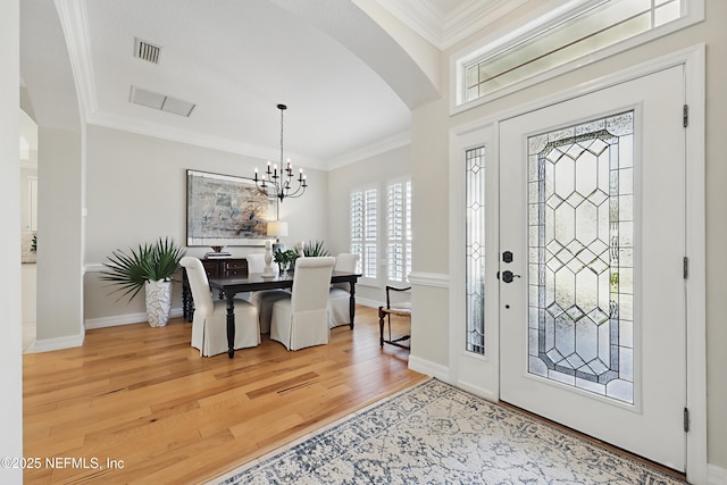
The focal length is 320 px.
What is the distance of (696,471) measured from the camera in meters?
1.50

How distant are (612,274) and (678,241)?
1.07ft

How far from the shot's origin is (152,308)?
165 inches

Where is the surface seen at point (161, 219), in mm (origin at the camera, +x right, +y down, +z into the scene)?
(-2950, -332, 4672)

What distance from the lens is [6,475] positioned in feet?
3.12

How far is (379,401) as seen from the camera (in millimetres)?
2266

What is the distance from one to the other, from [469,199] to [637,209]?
3.32 ft

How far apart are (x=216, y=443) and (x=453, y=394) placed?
5.28 feet

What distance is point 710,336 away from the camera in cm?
149

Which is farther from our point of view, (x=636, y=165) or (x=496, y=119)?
(x=496, y=119)

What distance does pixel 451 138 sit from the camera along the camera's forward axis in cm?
254

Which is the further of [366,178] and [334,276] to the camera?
[366,178]

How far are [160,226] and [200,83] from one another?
7.46ft

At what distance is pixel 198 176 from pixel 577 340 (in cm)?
514

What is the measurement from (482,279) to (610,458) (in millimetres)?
1187

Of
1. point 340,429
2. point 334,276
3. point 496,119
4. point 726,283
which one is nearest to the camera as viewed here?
point 726,283

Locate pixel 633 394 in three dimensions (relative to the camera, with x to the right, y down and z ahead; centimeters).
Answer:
(143, 81, 170)

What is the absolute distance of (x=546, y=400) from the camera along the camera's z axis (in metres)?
2.02

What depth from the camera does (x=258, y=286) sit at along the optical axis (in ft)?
10.6

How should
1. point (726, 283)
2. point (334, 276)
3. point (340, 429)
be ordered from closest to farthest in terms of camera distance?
point (726, 283) → point (340, 429) → point (334, 276)

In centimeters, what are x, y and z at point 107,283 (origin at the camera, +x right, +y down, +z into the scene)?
(-342, 55, 427)

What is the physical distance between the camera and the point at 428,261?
2742 mm

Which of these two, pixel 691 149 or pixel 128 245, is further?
pixel 128 245
